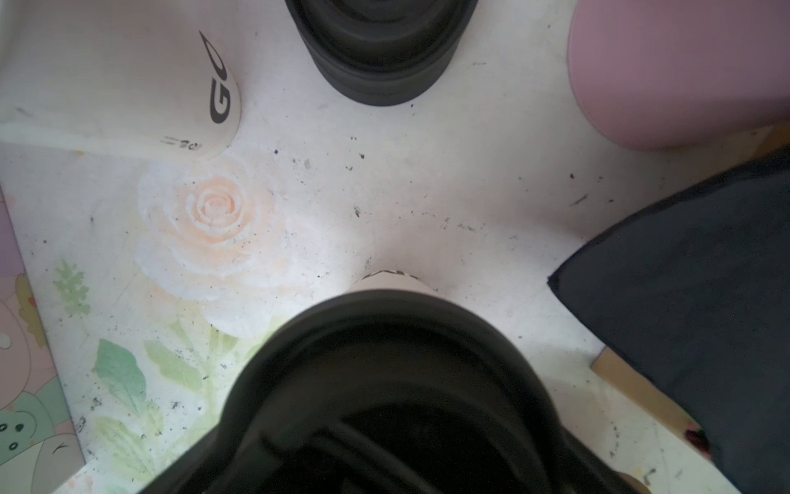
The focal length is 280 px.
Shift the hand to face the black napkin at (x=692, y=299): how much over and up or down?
13cm right / 2cm up.
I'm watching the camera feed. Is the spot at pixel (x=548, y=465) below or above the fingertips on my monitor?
Below.
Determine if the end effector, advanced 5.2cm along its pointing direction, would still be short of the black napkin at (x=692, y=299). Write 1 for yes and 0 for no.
0
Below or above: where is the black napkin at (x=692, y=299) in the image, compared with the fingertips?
Above.
